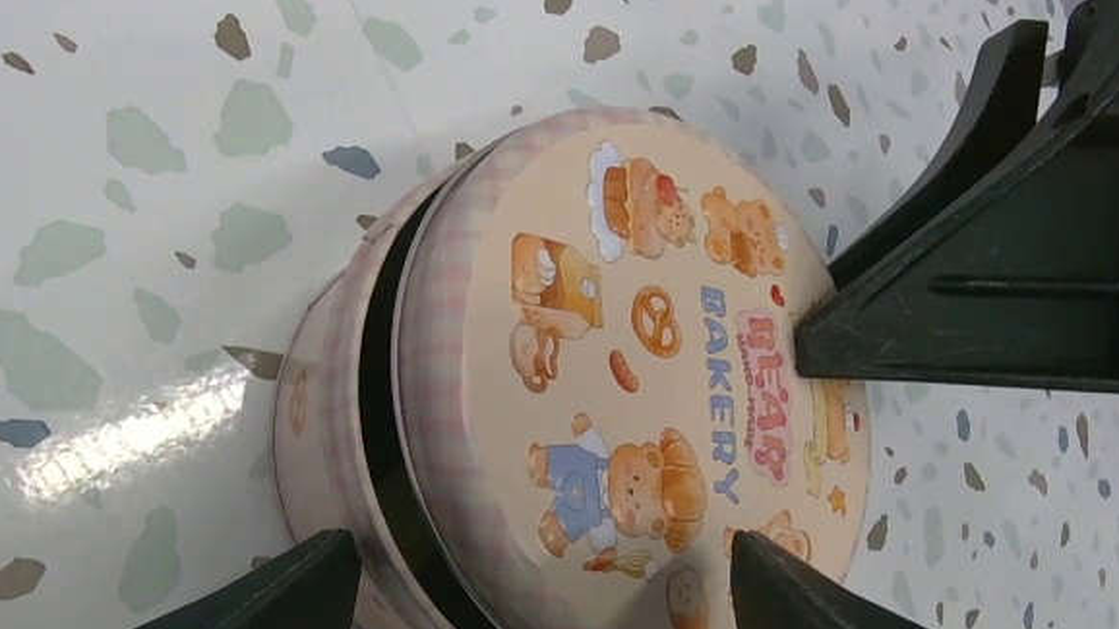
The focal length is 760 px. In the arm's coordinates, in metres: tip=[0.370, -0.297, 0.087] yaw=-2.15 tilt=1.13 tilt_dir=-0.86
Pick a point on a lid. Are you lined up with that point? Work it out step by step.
Lid: pixel (606, 415)
Going straight down, the gripper lands at: (541, 546)
Offset right in the image ≈ 0.008 m
Offset up in the image ≈ 0.026 m
Image right, in the arm's axes = (cos(yaw), sin(yaw)) = (cos(-2.15), sin(-2.15)) = (-0.547, -0.837)
Image up, in the arm's axes = (-sin(yaw), cos(yaw)) = (0.837, -0.547)
Move = offset right · image right + offset up · image up = 0.008 · (-0.547, -0.837) + 0.026 · (0.837, -0.547) = (0.017, -0.021) m
Goal = tip + move = (0.370, -0.297) + (0.017, -0.021) = (0.387, -0.318) m
Length of the move = √(0.017² + (-0.021)²) = 0.027 m
Lined up (within 0.02 m)? 0.027 ≥ 0.02, so no
